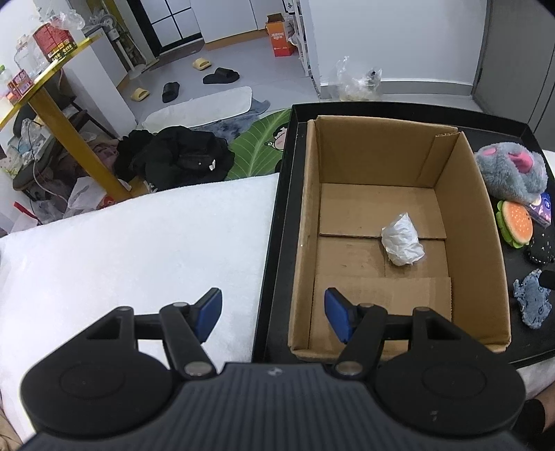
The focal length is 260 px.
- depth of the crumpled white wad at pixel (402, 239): 20.1 cm
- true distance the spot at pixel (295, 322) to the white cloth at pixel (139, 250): 25.9 cm
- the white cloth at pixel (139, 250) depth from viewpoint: 31.2 cm
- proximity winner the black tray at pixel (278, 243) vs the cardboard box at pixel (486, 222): the cardboard box
